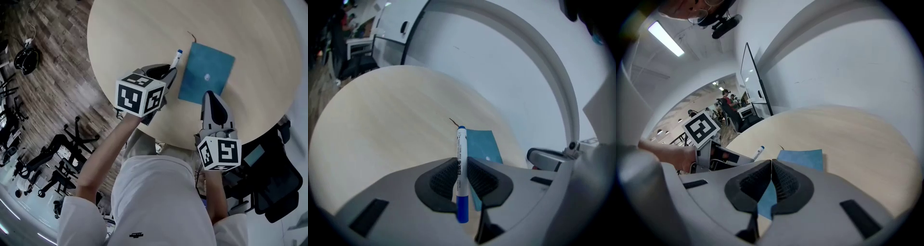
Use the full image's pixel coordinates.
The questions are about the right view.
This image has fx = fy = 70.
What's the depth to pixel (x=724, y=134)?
329.9 cm

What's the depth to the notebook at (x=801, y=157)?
21.6 cm

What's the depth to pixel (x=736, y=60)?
216.8 cm

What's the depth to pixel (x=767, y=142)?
36.6 cm

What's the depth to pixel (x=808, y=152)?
22.1 cm

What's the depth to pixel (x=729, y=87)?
438.8 cm

